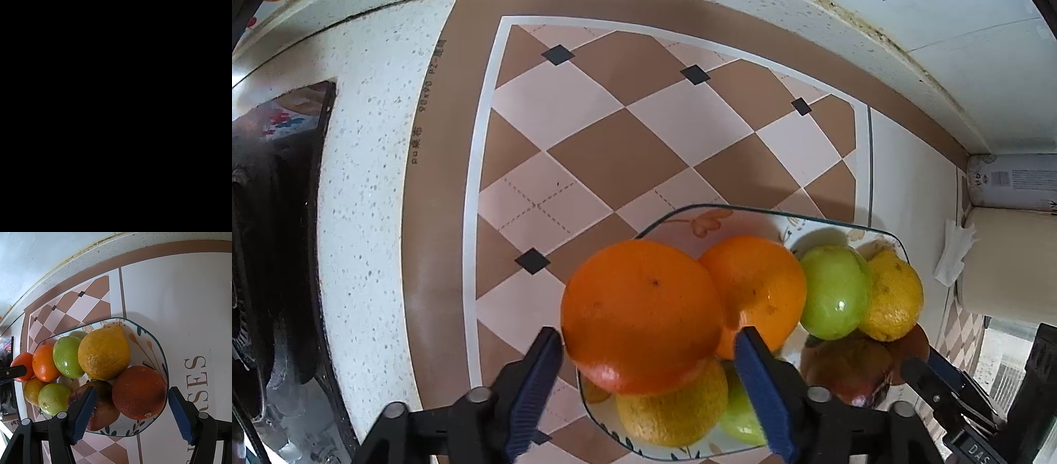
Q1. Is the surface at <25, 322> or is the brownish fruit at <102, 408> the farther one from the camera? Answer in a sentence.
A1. The surface at <25, 322>, it's more distant.

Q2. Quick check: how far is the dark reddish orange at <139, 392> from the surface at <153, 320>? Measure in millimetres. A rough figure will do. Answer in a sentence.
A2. It comes to 106mm.

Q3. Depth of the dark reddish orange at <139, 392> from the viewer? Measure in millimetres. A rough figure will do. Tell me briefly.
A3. Roughly 110mm from the viewpoint.

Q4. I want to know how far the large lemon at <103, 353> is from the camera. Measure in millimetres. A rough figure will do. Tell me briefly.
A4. About 131mm.

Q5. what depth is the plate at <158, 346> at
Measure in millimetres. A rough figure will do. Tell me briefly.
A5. Approximately 142mm.

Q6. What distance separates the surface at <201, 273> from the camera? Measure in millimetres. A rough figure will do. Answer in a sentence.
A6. It's about 152mm away.

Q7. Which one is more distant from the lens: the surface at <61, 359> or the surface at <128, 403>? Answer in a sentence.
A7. I'd go with the surface at <61, 359>.

